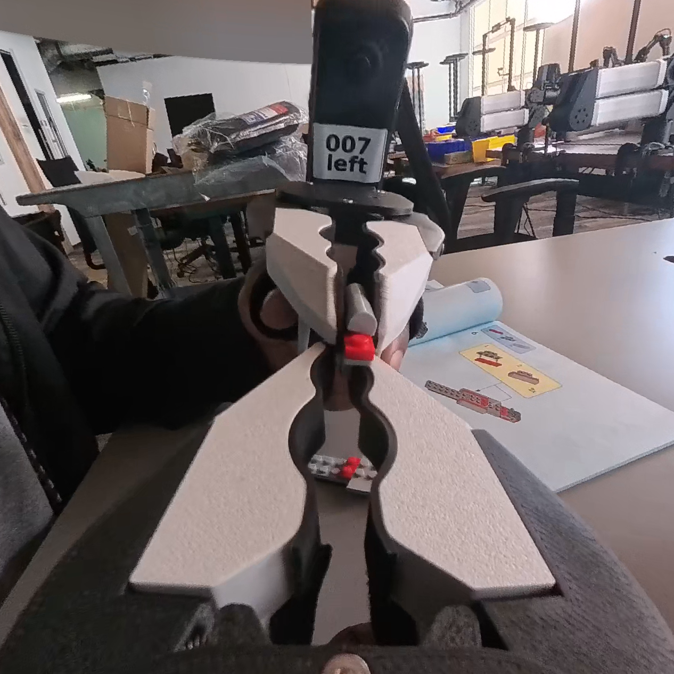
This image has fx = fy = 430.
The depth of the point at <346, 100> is 0.230m.
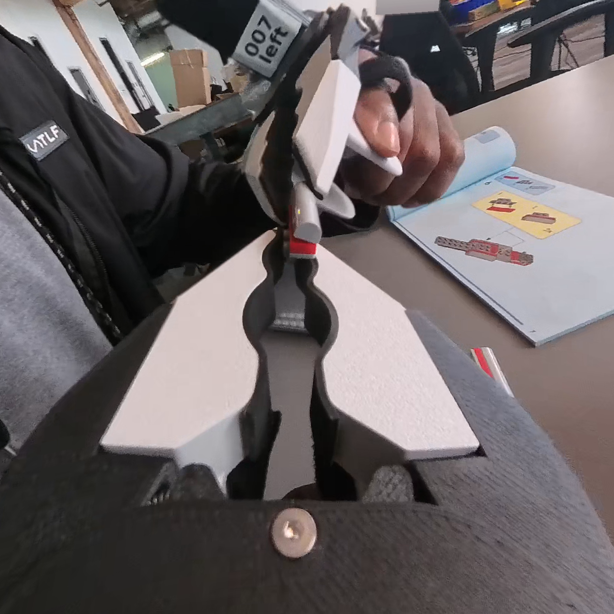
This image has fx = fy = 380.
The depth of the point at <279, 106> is 0.203m.
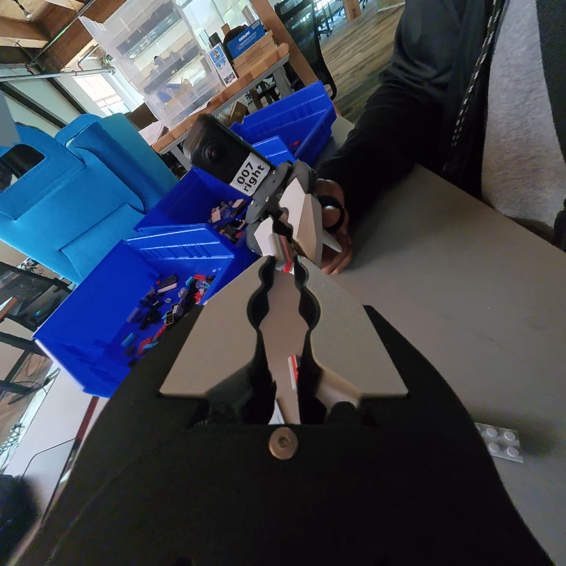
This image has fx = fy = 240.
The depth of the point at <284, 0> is 1.658m.
